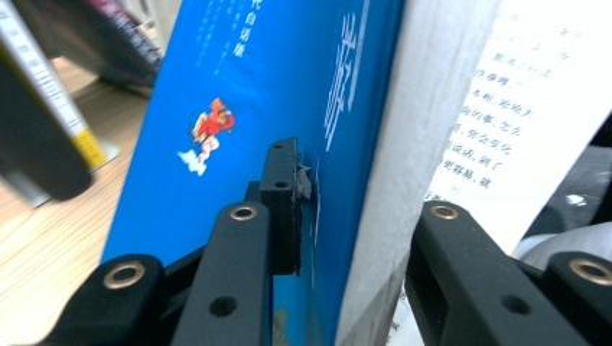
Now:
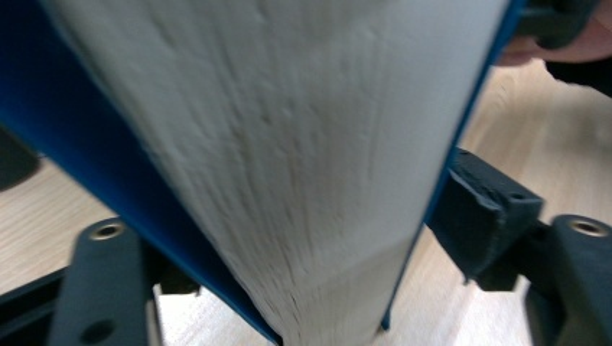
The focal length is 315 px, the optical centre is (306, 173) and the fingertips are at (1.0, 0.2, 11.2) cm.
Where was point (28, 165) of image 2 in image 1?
[84, 180]
